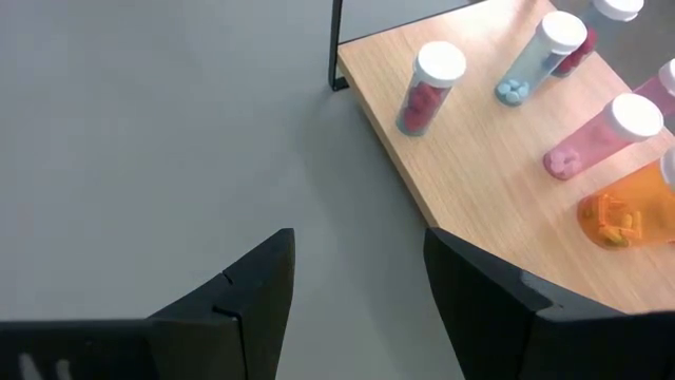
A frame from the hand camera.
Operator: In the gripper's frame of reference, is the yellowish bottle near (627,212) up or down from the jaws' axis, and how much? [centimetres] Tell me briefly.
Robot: The gripper should go 2.1 centimetres down.
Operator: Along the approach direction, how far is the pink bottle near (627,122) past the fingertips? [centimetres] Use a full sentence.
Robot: Along where the gripper points, the separation between its tips and the pink bottle near (627,122) is 7.7 centimetres.
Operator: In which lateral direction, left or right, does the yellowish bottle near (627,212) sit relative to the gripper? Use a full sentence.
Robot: Relative to the end effector, the yellowish bottle near (627,212) falls on the right.
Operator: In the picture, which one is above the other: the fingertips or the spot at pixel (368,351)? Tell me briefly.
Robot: In the picture, the fingertips are above the spot at pixel (368,351).
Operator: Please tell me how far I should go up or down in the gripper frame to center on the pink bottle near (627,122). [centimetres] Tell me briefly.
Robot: The gripper should go 2.7 centimetres up.
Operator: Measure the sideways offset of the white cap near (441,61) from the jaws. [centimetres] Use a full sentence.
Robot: The lateral move that lines the hand up with the white cap near (441,61) is 4.4 centimetres to the right.
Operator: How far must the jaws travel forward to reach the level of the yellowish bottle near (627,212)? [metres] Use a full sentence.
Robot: The along-axis distance from the fingertips to the yellowish bottle near (627,212) works out to 0.074 metres.
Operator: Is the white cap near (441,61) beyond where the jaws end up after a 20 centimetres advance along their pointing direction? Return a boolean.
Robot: false
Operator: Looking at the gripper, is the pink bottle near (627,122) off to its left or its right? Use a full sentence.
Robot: Relative to my fingers, the pink bottle near (627,122) is on my right.
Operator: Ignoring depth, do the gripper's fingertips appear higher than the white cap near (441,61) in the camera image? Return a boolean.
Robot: False.
